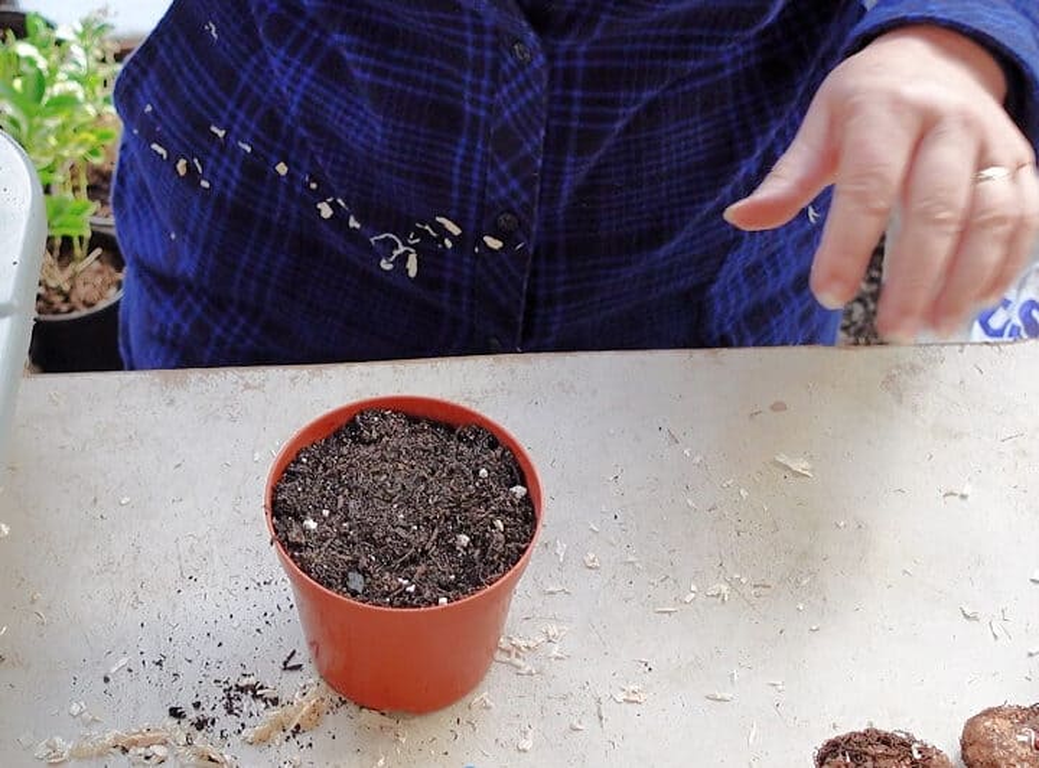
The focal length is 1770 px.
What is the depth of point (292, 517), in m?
0.779
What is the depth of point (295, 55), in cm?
89.8
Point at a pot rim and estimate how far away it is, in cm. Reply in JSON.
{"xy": [403, 406], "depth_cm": 82.8}
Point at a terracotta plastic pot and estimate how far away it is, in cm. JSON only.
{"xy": [401, 635], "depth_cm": 76.2}
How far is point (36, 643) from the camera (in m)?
0.824
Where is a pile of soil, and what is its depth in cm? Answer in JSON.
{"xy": [404, 511], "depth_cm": 78.4}
